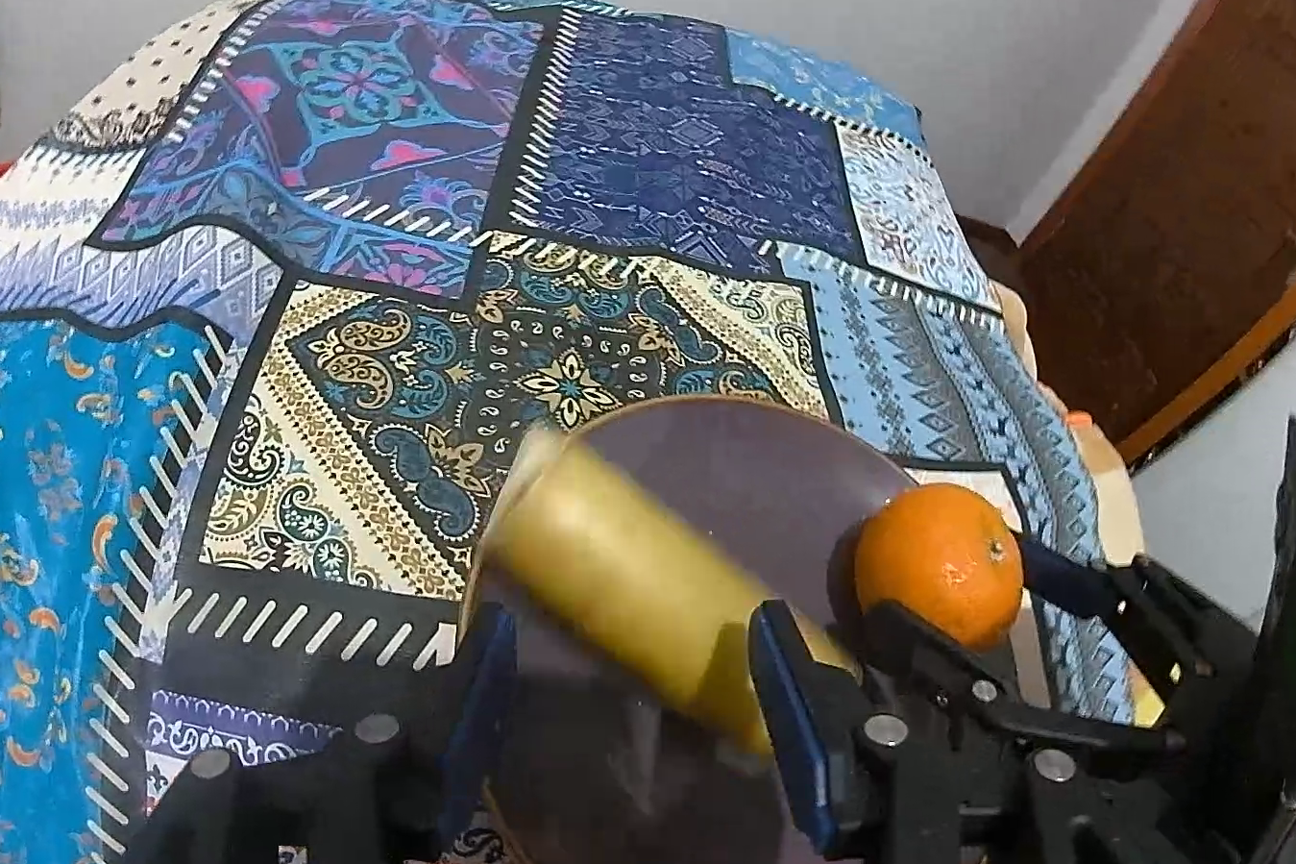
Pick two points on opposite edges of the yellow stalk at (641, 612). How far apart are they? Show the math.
Actual size ≈ 3.8 cm
Opposite edges: (607, 658), (702, 534)
Size in pixels = √((702 - 607)² + (658 - 534)²) = 156 px
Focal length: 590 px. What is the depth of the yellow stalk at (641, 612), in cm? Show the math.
Distance from the camera = focal length × actual size / size in pixels = 590 × 3.8 / 156 = 14.4 cm
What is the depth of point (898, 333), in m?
0.305
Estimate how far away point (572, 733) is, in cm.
13.8
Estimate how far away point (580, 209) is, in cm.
27.7
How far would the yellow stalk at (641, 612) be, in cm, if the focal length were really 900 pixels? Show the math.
Distance from the camera = focal length × actual size / size in pixels = 900 × 3.8 / 156 = 21.9 cm
